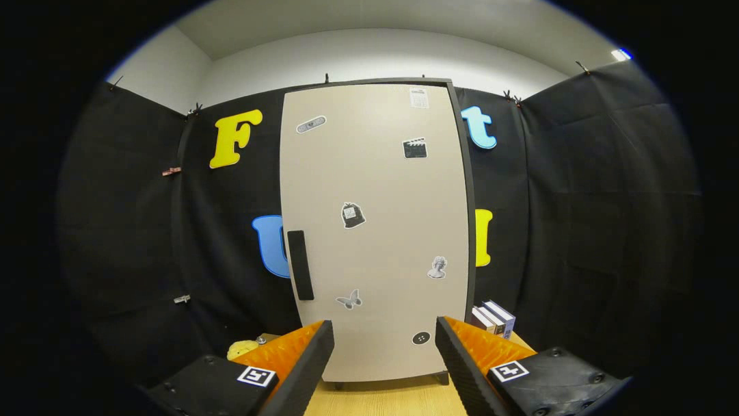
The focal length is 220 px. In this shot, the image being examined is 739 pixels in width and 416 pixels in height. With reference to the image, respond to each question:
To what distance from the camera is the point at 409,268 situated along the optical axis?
0.378 meters

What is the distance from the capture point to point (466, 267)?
37.2 centimetres

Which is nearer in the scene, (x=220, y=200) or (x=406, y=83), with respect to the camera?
(x=406, y=83)

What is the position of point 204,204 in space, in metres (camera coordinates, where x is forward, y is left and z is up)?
(0.809, 0.740, 0.036)

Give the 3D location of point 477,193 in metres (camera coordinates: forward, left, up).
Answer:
(0.901, -0.470, 0.082)

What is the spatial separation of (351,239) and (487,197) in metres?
0.770

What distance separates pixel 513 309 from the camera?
2.916ft

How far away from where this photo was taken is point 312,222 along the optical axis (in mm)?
386

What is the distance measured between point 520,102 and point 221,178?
155.8 cm

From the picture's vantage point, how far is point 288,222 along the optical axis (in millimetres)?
386

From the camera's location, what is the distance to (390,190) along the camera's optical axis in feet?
1.272

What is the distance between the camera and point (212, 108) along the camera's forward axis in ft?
2.810

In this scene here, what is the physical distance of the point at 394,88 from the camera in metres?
0.395

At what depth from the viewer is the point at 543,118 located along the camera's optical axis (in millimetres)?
756

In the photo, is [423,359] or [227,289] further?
[227,289]

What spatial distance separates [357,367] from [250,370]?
17.61 inches

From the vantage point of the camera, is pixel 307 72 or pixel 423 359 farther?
pixel 307 72

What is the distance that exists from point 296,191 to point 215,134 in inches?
33.73

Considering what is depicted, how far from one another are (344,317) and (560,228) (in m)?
0.964

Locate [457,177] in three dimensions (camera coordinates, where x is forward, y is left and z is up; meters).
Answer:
(0.379, -0.156, 0.065)

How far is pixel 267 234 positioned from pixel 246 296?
1.120 feet
